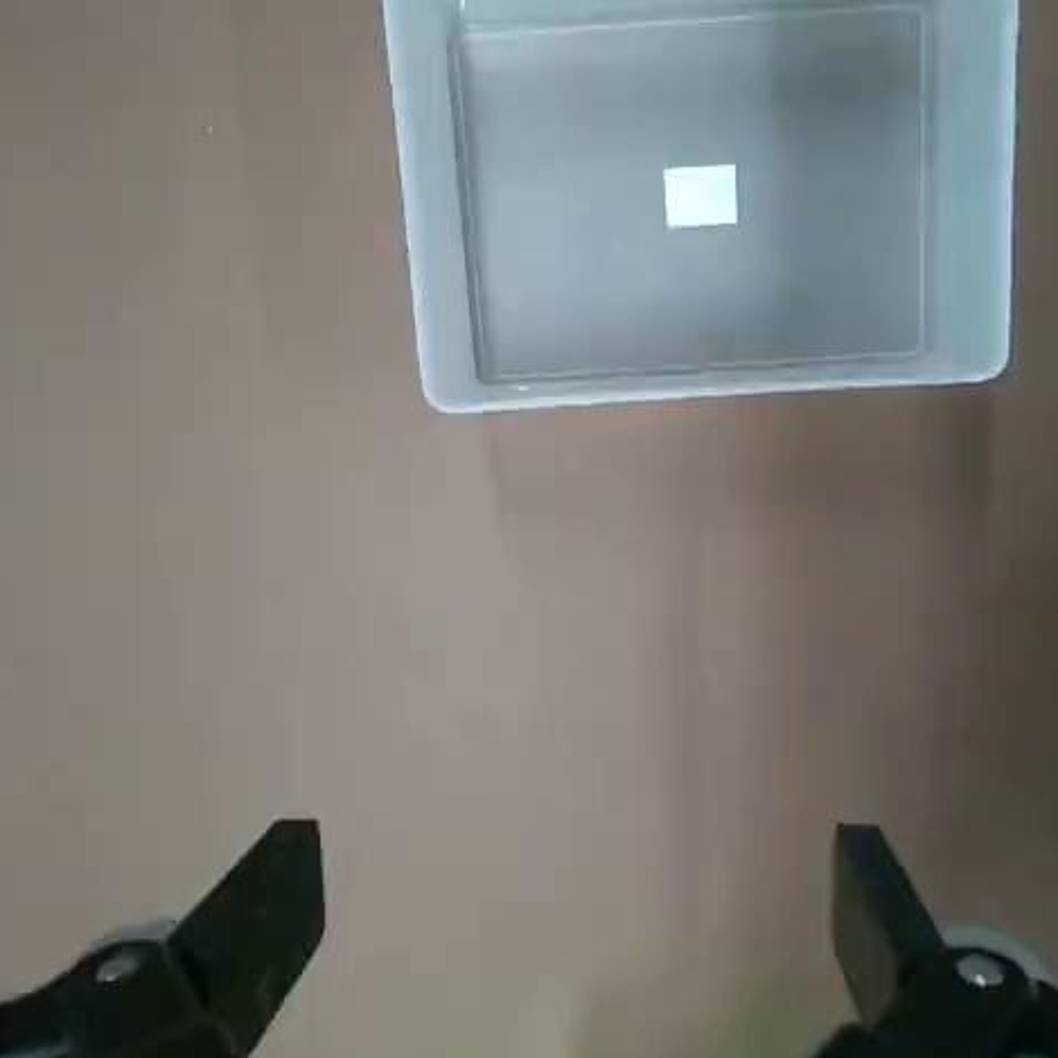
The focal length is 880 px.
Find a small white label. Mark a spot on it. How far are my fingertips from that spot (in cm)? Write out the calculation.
Where the fingertips would meet: at (584, 837), depth ≈ 15.6 cm
Small white label: at (700, 190), depth ≈ 55.4 cm
Ahead = object depth − fingertip depth = 55.4 − 15.6 = 39.8 cm
Right of the fingertips ≈ 5.2 cm
Down from the fingertips ≈ -28.1 cm
Straight-line distance = √(ahead² + right² + down²) = √(39.8² + 5.2² + (-28.1)²) = 49.0 cm
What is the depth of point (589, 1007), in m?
0.66
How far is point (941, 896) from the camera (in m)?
0.64
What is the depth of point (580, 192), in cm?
55.5
